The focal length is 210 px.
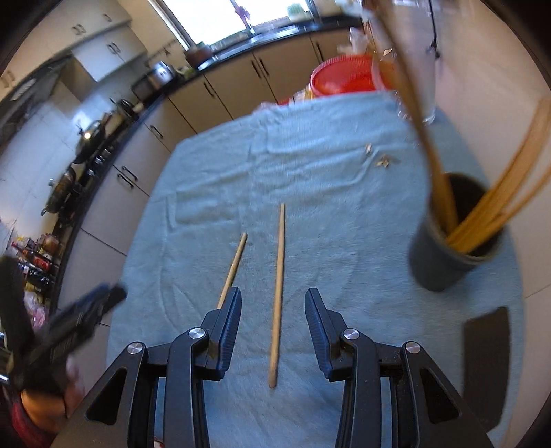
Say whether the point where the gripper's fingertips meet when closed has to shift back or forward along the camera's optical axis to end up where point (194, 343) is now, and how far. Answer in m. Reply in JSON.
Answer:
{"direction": "back", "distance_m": 0.058}

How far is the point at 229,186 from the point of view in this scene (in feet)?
1.196

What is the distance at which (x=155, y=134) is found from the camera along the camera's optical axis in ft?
3.708

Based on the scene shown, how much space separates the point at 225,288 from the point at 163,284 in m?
0.132

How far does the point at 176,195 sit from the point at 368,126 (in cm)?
41.1

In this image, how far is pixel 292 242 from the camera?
26.7 cm

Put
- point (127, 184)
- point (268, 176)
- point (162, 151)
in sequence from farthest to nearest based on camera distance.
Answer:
point (162, 151) > point (127, 184) > point (268, 176)

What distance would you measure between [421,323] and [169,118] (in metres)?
1.714

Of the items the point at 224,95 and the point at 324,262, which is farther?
the point at 224,95

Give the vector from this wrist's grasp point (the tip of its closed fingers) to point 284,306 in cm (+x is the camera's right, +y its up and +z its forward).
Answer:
(1.4, -4.1, 10.3)

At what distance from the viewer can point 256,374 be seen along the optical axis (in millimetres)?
204

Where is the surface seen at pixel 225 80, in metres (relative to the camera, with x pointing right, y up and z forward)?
(-0.308, 1.066, 1.108)

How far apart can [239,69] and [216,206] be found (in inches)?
49.23

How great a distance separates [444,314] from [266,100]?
1.532m

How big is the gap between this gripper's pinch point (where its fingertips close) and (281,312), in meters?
0.112

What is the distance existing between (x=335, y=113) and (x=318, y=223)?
264 millimetres

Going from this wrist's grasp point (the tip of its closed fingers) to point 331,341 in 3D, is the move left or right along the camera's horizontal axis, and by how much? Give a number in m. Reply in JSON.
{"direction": "right", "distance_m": 0.023}

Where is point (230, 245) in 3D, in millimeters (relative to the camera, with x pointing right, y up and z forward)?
(-58, -9, 301)

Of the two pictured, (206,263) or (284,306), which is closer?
(284,306)

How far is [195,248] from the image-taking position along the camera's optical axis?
32.4cm

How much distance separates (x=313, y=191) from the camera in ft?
0.952

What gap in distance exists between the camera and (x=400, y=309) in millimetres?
181

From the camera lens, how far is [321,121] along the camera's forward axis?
1.192 ft

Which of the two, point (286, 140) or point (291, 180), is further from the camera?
point (286, 140)

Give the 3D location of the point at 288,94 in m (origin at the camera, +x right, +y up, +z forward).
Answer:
(0.116, 0.982, 1.196)

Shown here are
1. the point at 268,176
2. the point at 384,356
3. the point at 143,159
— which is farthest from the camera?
the point at 143,159

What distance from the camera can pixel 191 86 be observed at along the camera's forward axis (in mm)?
1135
